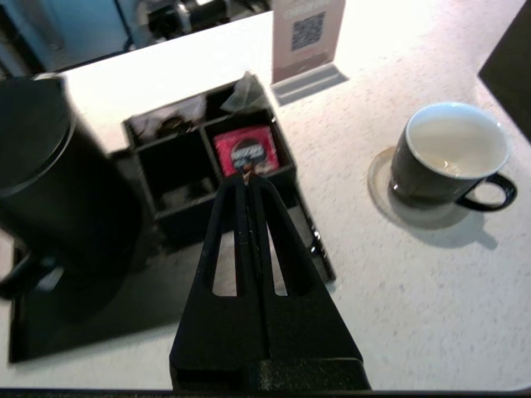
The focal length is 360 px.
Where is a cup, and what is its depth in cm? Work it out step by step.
Position in the image: (451, 153)
Opposite edges: (452, 202), (458, 103)
Size in pixels = √((458 − 452)² + (202 − 103)²) = 99 px
Physical size ≈ 10.0 cm
Depth = focal length × physical size ÷ size in pixels = 360 × 10.0 ÷ 99 = 36.4 cm
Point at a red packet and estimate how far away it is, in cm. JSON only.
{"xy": [245, 147], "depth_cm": 41.5}
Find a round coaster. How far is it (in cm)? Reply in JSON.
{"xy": [444, 216], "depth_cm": 40.9}
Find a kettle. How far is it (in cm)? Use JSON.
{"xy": [31, 176], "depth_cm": 27.0}
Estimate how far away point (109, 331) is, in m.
0.390
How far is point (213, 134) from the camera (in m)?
0.410
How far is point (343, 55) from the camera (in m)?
0.530
